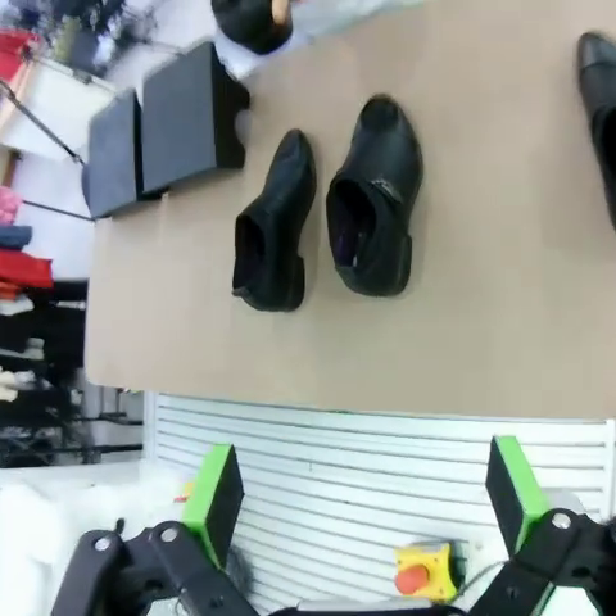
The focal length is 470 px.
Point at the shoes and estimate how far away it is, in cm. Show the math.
Pixel: (372, 213)
Edge pixels: (328, 189), (415, 199)
Size in pixels = sqrt((415 - 328)^2 + (199 - 189)^2) = 88 px
True size ≈ 10.5 cm
Depth = focal length * true size / size in pixels = 470 * 10.5 / 88 = 56.1 cm
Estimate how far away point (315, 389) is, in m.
0.618
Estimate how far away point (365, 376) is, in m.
0.581
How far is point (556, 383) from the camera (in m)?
0.457
